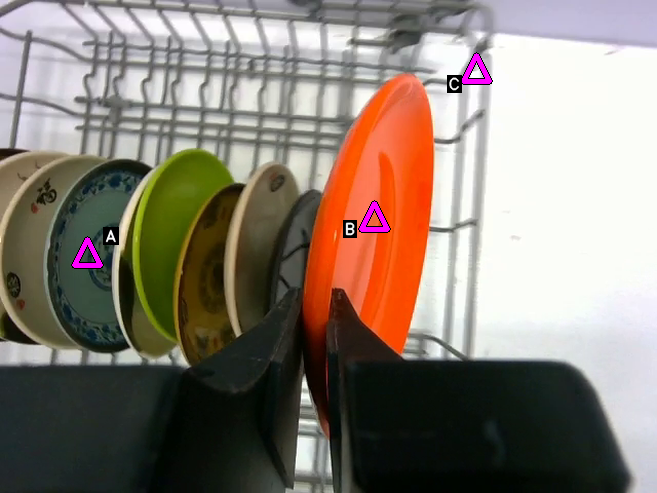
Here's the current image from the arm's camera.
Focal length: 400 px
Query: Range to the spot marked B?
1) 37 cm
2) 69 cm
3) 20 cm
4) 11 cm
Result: 3) 20 cm
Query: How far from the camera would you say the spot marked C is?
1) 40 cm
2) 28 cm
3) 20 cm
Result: 1) 40 cm
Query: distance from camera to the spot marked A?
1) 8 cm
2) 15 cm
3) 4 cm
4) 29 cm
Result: 4) 29 cm
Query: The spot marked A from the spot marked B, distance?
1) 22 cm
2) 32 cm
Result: 1) 22 cm
